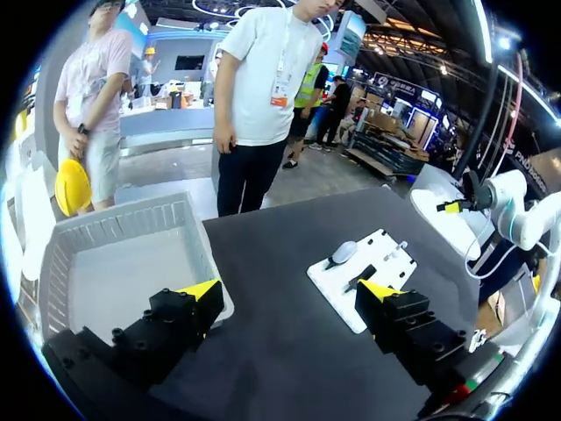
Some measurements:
which one closer to camera, point (230, 227) or point (293, 174)? Use a full sentence. -> Of point (230, 227) and point (293, 174), the camera is closer to point (230, 227).
which one closer to camera, point (205, 305) or point (244, 296)? Use a full sentence. -> Of point (205, 305) and point (244, 296), the camera is closer to point (205, 305).
which one closer to camera, point (295, 300) or point (325, 174)? Use a full sentence. -> Of point (295, 300) and point (325, 174), the camera is closer to point (295, 300).
the depth at point (256, 228)? Use a full sentence. -> Seen from the camera, point (256, 228) lies at a depth of 380 millimeters.
Point (295, 300) and point (244, 296): distance? Use a full sentence. -> The straight-line distance between point (295, 300) and point (244, 296) is 83 millimeters.
